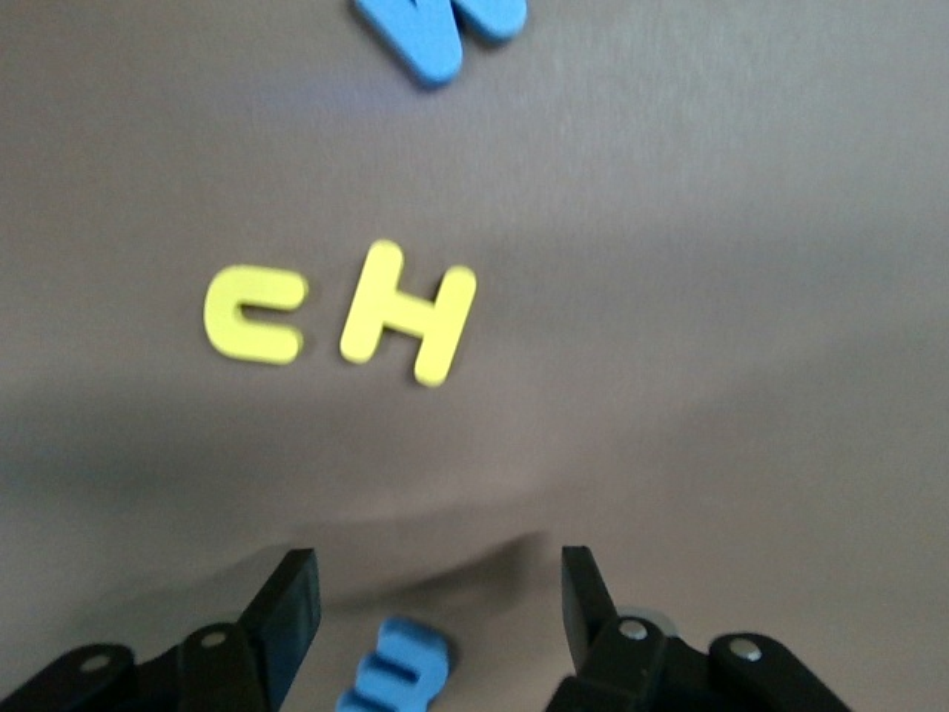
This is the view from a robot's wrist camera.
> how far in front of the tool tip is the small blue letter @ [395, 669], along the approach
Estimated 0.6 cm.
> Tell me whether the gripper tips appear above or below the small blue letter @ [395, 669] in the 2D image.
In the 2D image, the gripper tips are above the small blue letter @ [395, 669].
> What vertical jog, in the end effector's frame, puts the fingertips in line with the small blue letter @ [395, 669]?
That's 3.6 cm down, gripper frame.
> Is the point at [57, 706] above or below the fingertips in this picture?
The point at [57, 706] appears below the fingertips in the picture.
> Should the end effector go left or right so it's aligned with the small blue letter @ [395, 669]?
For the small blue letter @ [395, 669], it's left.
